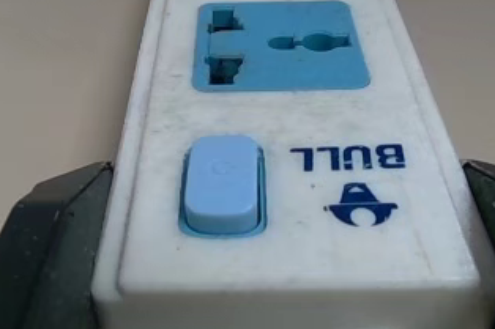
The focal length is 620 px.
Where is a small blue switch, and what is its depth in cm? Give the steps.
Location: (223, 164)
Edges: (185, 185), (260, 185)
Size in the image = 260 - 185 = 75 px
Physical size: about 1.1 cm
Depth = focal length * physical size / size in the image = 620 * 1.1 / 75 = 9.1 cm
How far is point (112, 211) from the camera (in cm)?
9.4
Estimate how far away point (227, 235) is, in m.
0.088
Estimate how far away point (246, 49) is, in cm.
12.2
